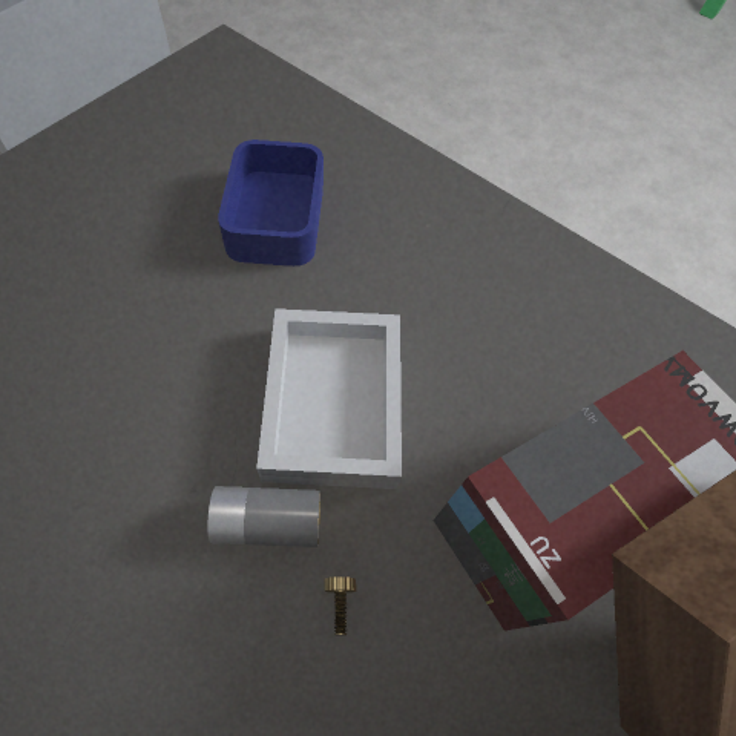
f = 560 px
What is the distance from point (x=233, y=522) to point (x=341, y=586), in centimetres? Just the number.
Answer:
6
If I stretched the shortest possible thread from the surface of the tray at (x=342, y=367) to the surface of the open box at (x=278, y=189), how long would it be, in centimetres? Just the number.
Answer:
5
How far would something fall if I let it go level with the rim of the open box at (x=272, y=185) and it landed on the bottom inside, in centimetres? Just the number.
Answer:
2
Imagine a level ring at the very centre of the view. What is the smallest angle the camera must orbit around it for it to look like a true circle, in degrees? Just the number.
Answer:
28
